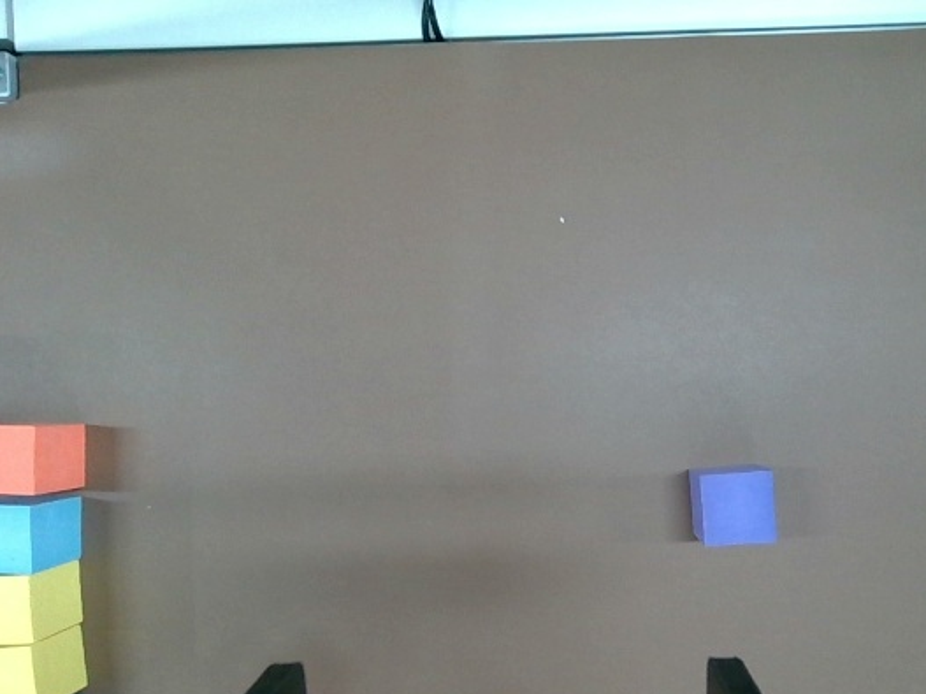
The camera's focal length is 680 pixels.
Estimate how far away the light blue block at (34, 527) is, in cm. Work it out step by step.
True size ≈ 6.5 cm
Edges: (34, 498), (34, 571)
Size in the image = 571 - 498 = 73 px
Depth = focal length · true size / size in the image = 680 · 6.5 / 73 = 60.5 cm
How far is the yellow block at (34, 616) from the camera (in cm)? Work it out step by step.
True size ≈ 5.7 cm
Edges: (27, 577), (38, 639)
Size in the image = √((38 - 27)² + (639 - 577)²) = 63 px
Depth = focal length · true size / size in the image = 680 · 5.7 / 63 = 61.5 cm
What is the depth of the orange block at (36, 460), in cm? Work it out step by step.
True size ≈ 5.9 cm
Edges: (36, 426), (36, 494)
Size in the image = 494 - 426 = 68 px
Depth = focal length · true size / size in the image = 680 · 5.9 / 68 = 59.0 cm
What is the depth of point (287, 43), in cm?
61.2
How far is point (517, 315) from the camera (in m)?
0.62
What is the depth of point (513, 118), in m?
0.61
